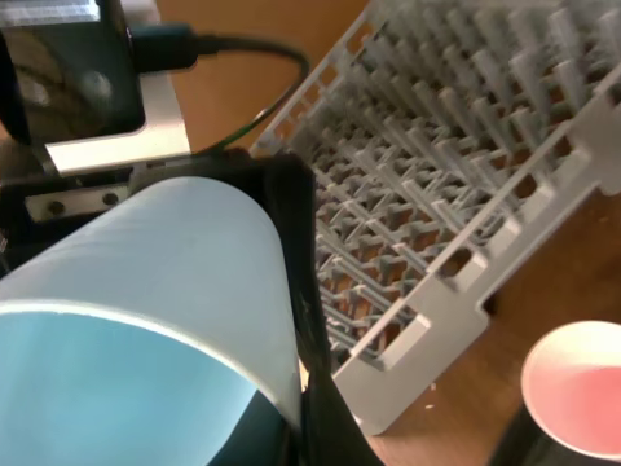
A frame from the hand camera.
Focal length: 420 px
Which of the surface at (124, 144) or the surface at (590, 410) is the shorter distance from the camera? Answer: the surface at (124, 144)
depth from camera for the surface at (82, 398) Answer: about 11.0 cm
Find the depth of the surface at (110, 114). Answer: about 13.8 cm
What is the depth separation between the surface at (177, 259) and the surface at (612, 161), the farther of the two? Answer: about 27.1 cm
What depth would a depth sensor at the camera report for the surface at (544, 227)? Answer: about 36.4 cm
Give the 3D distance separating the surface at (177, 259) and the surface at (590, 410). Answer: about 28.8 cm
